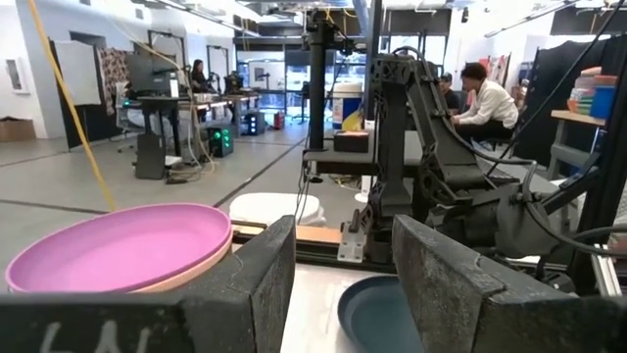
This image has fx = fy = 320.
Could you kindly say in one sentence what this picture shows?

It shows a gripper's view of dishes on a work surface, with a black robot arm and a busy lab-like room behind them.

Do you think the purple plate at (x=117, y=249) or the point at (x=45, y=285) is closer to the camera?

The nearer one is the point at (x=45, y=285).

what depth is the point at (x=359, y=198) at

302.3 cm.

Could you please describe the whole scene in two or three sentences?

The photo looks out between two dark gripper fingers at a work surface with a pink plate on the left and a dark blue dish between the fingers. Behind them stands a black robot arm with cables, mounted near a dark upright post. In the background is a large, bright workspace with desks, computer equipment, and a few people.

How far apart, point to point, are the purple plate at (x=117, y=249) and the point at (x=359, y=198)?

About 275.2 cm, straight-line.

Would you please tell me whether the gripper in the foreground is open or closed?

Open

